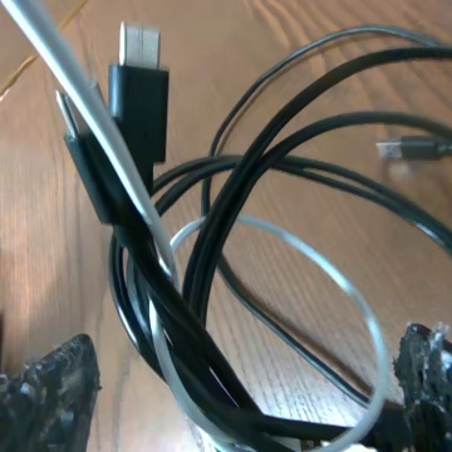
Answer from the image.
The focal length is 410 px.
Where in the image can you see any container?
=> container not found
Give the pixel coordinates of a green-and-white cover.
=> no green-and-white cover visible
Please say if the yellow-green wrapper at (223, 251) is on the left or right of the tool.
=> no yellow-green wrapper in this image
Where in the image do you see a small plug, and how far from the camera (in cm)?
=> (411, 150), 22.6 centimetres
